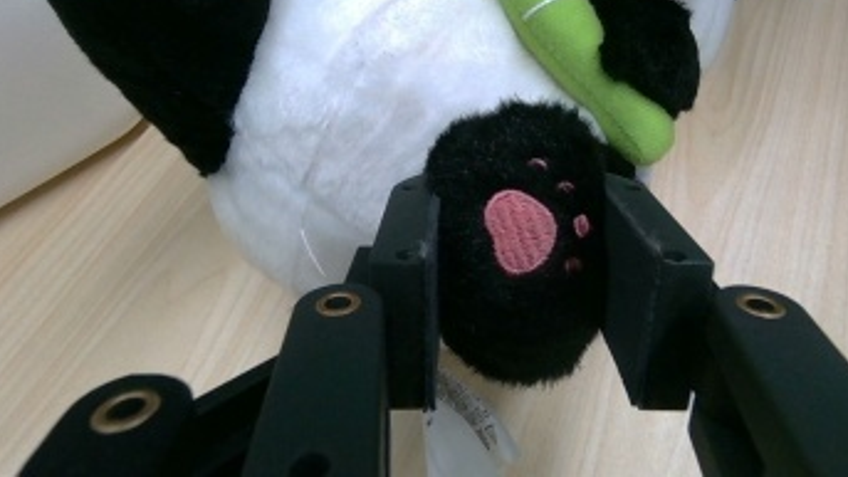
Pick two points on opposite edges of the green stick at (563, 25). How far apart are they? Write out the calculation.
Actual size ≈ 1.8 cm
Edge pixels: (527, 48), (592, 7)
Size in the image = √((592 − 527)² + (48 − 7)²) = 77 px
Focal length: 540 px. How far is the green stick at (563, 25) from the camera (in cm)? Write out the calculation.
Distance from the camera = focal length × actual size / size in the image = 540 × 1.8 / 77 = 12.6 cm
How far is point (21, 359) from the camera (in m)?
0.200
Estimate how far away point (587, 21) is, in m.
0.126
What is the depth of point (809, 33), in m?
0.260
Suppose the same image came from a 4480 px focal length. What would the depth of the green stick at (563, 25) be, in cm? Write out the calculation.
Distance from the camera = focal length × actual size / size in the image = 4480 × 1.8 / 77 = 104.7 cm
